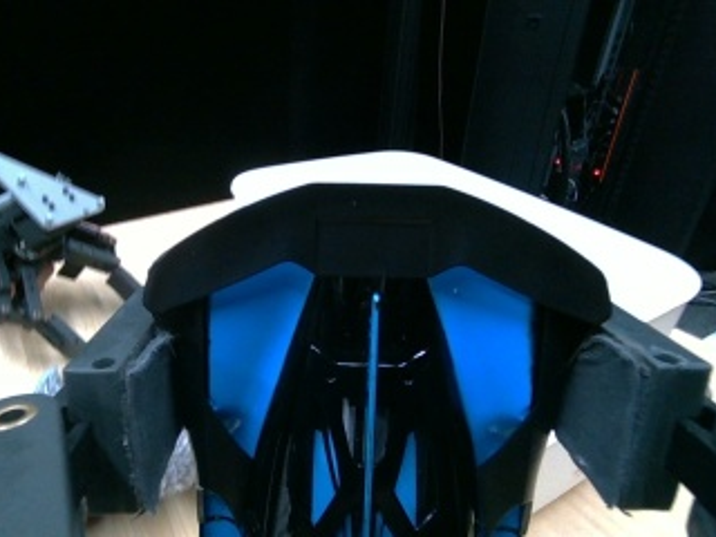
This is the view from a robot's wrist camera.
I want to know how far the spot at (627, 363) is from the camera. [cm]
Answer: About 7.3 cm from the camera.
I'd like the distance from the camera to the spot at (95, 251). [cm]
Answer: The spot at (95, 251) sits about 42.9 cm away.
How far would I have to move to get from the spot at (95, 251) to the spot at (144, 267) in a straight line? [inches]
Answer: It comes to 3.5 in.
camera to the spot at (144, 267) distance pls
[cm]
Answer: Roughly 51.5 cm from the viewpoint.
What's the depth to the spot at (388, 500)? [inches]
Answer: Its depth is about 3.3 in.
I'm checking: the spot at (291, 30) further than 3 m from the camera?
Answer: No
